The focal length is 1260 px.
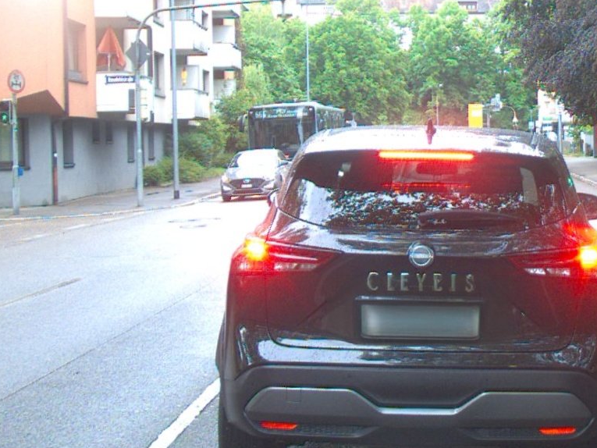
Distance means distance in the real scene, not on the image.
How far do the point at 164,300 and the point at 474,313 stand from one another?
27.1ft

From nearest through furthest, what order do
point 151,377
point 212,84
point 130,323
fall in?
point 151,377, point 130,323, point 212,84

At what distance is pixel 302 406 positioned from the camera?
5.11 metres

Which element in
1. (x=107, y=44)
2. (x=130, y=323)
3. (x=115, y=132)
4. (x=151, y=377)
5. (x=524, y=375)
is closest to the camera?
(x=524, y=375)

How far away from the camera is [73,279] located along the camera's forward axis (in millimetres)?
16341

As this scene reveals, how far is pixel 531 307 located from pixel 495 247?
281mm

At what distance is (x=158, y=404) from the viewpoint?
25.5ft

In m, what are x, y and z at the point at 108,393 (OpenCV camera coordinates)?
(-1.16, 1.00, 8.17)

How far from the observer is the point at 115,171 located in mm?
44134

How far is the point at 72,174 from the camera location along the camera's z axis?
126 feet

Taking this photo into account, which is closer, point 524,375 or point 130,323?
point 524,375

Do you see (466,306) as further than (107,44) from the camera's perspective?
No

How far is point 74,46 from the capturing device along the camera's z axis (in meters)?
39.0

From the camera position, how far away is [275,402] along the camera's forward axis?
16.8ft

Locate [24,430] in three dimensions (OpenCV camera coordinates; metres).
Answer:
(-1.48, 1.07, 7.29)

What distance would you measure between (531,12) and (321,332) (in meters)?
60.4

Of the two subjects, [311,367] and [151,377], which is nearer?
[311,367]

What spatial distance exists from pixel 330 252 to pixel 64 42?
105ft

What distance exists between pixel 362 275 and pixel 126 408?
9.85 ft

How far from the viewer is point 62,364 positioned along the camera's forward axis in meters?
9.40

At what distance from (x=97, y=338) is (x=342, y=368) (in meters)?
5.76

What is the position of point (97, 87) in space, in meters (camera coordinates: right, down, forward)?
(-6.13, -4.02, 40.03)

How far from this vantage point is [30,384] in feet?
28.9
